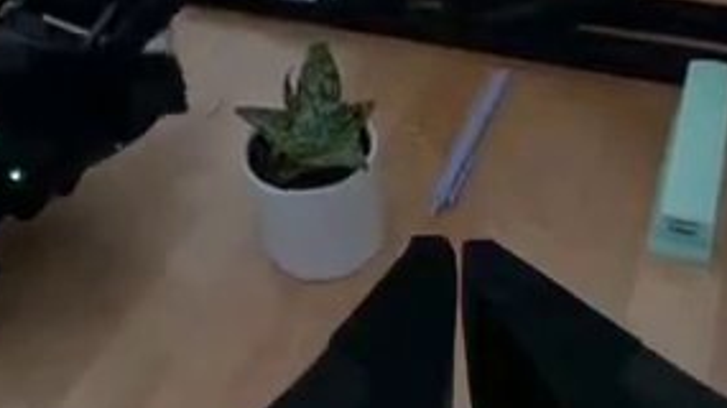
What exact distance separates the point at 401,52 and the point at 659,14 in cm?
19.0

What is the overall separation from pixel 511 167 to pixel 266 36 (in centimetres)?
24.4

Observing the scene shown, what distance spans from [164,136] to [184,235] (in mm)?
99

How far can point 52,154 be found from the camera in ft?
1.31

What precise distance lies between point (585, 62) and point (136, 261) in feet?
1.08

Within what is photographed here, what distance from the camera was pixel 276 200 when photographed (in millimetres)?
440

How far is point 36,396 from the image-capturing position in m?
0.45

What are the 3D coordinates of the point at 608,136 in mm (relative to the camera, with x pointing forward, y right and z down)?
(531, 159, -44)

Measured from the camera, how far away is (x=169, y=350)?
0.46 meters

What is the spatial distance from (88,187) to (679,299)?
0.38m

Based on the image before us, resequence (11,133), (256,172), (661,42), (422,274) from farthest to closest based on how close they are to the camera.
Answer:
(661,42) > (256,172) > (11,133) > (422,274)

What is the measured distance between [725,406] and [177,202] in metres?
0.50

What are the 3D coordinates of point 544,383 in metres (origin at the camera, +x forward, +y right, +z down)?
(0.071, 0.015, 0.015)

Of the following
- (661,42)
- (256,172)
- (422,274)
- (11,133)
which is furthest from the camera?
(661,42)

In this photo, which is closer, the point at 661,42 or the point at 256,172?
the point at 256,172

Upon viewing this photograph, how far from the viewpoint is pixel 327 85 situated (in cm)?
43.6

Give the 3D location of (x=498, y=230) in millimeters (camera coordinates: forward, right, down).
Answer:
(488, 80, 15)

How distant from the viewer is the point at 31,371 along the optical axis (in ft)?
1.52

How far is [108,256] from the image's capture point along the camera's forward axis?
0.51 metres

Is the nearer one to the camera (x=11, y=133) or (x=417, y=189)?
(x=11, y=133)

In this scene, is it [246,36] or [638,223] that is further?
[246,36]

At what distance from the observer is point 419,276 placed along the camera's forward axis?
93 mm

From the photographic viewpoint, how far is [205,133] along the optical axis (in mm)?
582
